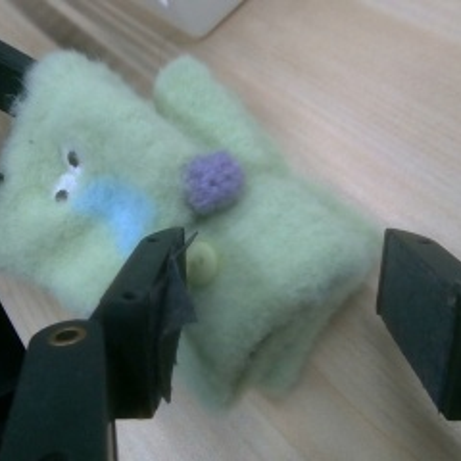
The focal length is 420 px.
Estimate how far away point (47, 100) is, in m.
0.118
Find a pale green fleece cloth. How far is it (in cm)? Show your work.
Pixel: (294, 244)
Opposite edges: (16, 116), (333, 311)
Span in pixels = sqrt((333 - 16)^2 + (311 - 116)^2) = 372 px
Real span: about 10.8 cm
Depth = focal length * real span / span in pixels = 420 * 10.8 / 372 = 12.2 cm
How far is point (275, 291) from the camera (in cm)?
10.8
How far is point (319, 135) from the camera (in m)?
0.151
